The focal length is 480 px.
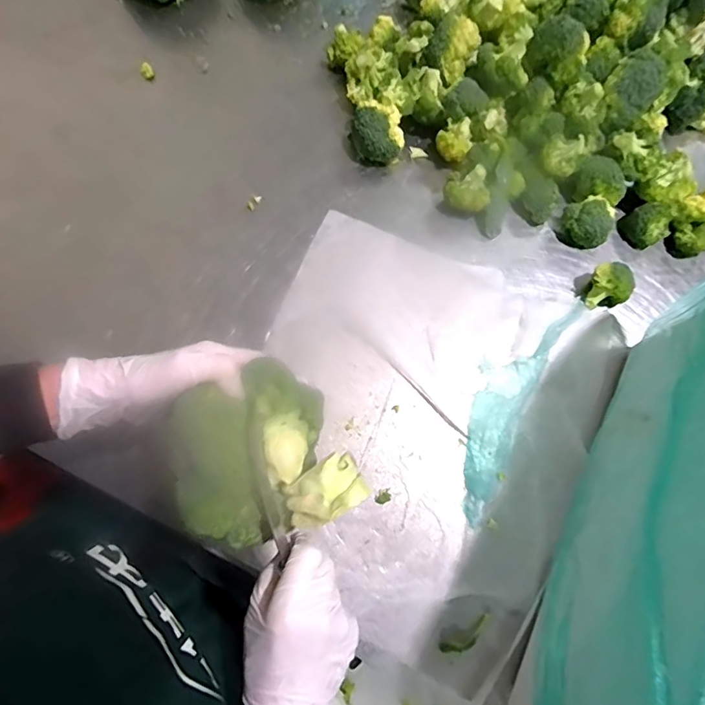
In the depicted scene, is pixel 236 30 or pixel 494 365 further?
pixel 236 30

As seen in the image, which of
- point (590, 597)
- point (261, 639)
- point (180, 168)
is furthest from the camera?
point (180, 168)

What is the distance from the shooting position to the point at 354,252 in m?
0.582

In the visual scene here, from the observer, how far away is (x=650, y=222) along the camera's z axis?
0.569m

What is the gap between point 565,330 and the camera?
1.817 feet

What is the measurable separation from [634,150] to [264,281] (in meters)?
0.462

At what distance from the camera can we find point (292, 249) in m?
0.581

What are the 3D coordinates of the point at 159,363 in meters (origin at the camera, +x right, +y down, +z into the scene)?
(-0.137, 0.008, 0.339)

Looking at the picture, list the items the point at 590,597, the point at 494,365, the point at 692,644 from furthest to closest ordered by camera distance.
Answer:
1. the point at 494,365
2. the point at 590,597
3. the point at 692,644

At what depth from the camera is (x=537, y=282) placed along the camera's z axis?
22.37 inches

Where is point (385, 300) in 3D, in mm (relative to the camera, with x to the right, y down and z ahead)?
(38, -61, 560)

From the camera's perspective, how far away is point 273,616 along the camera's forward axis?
319mm

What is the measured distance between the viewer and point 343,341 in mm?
548

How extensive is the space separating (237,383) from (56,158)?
46.8 cm

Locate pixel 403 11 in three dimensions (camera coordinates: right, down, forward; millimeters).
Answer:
(73, -489, 684)

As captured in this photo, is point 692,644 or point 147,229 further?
point 147,229

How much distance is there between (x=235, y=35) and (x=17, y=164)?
0.332 metres

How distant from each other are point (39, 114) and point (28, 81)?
6.0cm

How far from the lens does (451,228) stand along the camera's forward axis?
0.594 metres

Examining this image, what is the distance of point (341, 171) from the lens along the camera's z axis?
611 millimetres

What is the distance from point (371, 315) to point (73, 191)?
0.402 metres

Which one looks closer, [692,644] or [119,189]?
[692,644]

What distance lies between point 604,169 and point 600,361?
0.227 meters
